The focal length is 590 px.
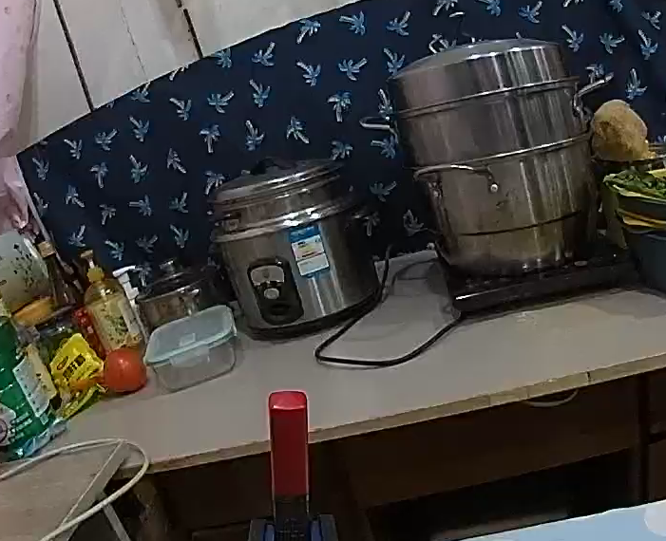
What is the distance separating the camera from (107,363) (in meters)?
0.926

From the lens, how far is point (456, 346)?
2.447ft

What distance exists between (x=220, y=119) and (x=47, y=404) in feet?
2.088

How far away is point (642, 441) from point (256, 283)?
0.632m

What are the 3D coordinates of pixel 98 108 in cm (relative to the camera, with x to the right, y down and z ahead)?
(-48.4, -36.3, 115.6)

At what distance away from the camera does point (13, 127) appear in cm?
117.0

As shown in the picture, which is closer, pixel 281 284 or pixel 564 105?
pixel 564 105

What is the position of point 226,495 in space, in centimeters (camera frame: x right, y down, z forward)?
(-15.5, 32.7, 80.6)

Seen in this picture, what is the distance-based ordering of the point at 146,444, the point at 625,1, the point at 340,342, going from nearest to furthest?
1. the point at 146,444
2. the point at 340,342
3. the point at 625,1

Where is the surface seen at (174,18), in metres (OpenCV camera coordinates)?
(-0.334, -0.576, 1.198)

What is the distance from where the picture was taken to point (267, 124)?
1.139 meters

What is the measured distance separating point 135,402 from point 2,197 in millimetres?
615

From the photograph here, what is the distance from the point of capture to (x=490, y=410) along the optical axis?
71.1cm

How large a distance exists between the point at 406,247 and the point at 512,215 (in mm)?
459

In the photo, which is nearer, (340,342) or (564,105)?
(564,105)

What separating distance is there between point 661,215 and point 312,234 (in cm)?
50.6

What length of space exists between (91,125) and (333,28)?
0.539 metres

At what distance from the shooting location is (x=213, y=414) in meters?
0.751

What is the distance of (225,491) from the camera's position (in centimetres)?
80.4

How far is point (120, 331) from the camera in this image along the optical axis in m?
1.061

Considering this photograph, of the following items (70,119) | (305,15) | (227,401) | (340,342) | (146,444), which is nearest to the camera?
(146,444)

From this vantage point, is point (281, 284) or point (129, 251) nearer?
point (281, 284)

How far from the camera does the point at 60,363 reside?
3.206 ft
